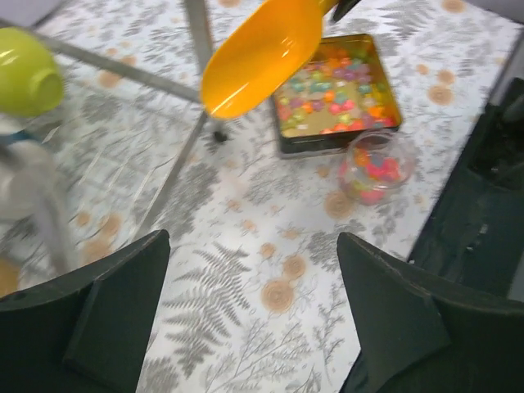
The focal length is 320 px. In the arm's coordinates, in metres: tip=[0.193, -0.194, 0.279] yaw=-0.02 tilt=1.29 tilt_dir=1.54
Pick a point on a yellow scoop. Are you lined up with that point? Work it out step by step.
Yellow scoop: at (281, 36)
Where the gripper would land if lowered straight down: (248, 300)
Error right in the image: about 0.023 m
Error up in the image: about 0.192 m
Image right, in the arm's axes = (cos(yaw), sin(yaw)) = (cos(-0.02), sin(-0.02)) = (1.000, -0.020)
Image up, in the arm's axes = (-sin(yaw), cos(yaw)) = (0.020, 1.000)
Move = error right * image right + error up * image up = 0.023 * (1.000, -0.020) + 0.192 * (0.020, 1.000) = (0.027, 0.192) m
Goal = tip + move = (0.193, -0.194) + (0.027, 0.192) = (0.220, -0.002) m
Distance to move = sqrt(0.027^2 + 0.192^2) = 0.194 m
Lined up (within 0.02 m)? 0.194 >= 0.02, so no
